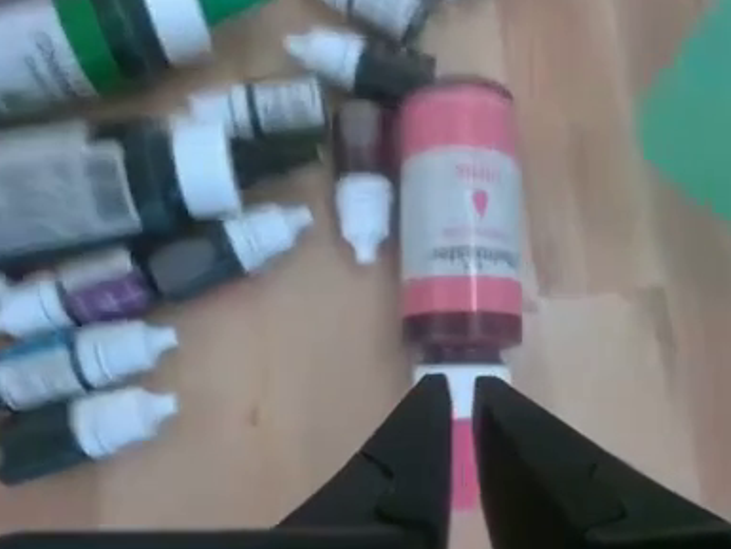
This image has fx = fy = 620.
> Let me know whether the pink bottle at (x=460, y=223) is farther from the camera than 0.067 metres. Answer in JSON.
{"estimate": true}
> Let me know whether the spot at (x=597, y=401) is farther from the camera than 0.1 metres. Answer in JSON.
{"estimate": true}
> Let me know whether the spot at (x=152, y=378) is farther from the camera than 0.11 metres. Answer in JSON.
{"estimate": true}
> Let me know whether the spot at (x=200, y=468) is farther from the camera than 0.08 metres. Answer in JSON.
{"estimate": true}
